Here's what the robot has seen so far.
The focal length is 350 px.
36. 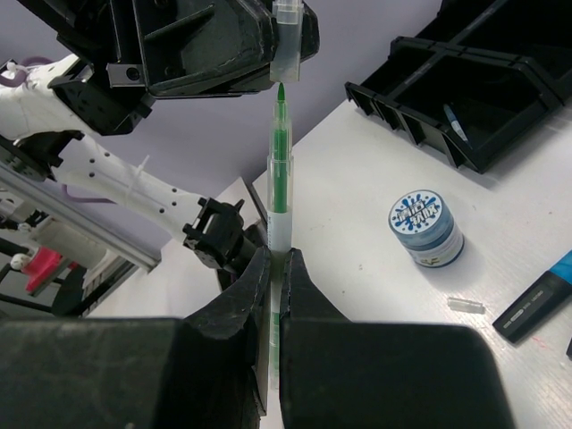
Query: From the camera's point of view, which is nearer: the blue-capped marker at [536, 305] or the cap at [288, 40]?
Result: Out of the blue-capped marker at [536, 305] and the cap at [288, 40], closest to the camera is the cap.
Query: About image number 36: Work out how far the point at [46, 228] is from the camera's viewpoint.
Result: The camera's distance to the point at [46, 228] comes out to 99.2 cm.
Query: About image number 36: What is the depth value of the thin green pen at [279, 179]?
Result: The depth of the thin green pen at [279, 179] is 12.7 cm.
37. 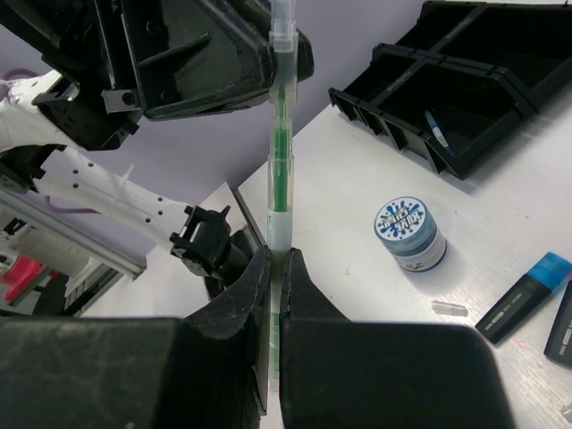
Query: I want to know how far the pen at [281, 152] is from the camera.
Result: From the viewpoint of this photo, the pen at [281, 152] is 12.4 cm away.
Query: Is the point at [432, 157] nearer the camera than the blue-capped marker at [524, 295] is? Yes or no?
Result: No.
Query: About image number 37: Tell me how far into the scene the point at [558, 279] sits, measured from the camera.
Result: From where the picture was taken, the point at [558, 279] is about 32.4 cm away.
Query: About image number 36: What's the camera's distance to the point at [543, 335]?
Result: The distance from the camera to the point at [543, 335] is 30.8 cm.
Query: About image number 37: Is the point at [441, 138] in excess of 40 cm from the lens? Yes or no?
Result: Yes.
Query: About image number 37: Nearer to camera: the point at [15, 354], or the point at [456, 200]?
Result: Weighing the point at [15, 354] against the point at [456, 200] for camera distance, the nearer is the point at [15, 354].
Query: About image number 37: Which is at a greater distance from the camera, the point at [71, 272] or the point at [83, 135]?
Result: Out of the point at [71, 272] and the point at [83, 135], the one further from the camera is the point at [71, 272].
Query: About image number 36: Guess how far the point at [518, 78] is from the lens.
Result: The point at [518, 78] appears at a camera distance of 41.7 cm.
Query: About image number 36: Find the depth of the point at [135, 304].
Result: The camera depth at the point at [135, 304] is 78.8 cm.
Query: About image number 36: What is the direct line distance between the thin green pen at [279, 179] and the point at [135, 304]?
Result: The distance separating the thin green pen at [279, 179] and the point at [135, 304] is roughly 78.1 cm.
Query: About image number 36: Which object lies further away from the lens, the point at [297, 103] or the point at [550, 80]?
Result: Measured from the camera, the farther of the point at [297, 103] and the point at [550, 80] is the point at [297, 103].
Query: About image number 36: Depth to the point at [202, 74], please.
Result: Along the camera's viewing axis, the point at [202, 74] is 14.2 cm out.
